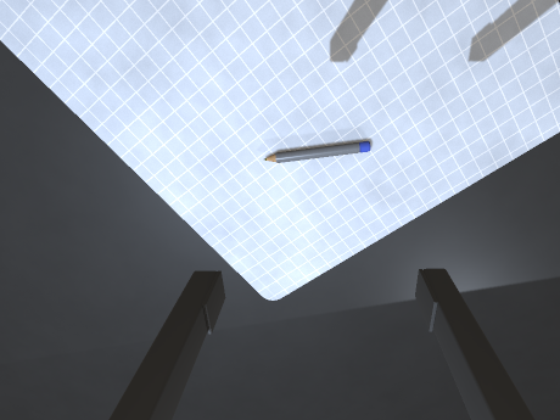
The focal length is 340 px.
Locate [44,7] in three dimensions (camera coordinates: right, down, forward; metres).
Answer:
(-0.173, -0.151, 0.281)

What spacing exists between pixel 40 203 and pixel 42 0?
6.99 inches

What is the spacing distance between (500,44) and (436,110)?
0.218 ft

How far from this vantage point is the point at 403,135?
0.943 ft

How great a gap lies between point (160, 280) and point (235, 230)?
0.357 feet

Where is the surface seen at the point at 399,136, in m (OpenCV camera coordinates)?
(0.107, -0.065, 0.288)

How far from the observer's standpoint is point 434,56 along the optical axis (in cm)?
25.8

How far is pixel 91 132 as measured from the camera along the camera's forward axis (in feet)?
1.049

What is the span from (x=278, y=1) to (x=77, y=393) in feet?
1.739

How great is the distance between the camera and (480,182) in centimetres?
29.7

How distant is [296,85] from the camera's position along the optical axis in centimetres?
28.1

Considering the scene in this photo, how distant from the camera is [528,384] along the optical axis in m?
0.404

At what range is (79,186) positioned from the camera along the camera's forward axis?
345 mm

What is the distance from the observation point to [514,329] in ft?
1.206
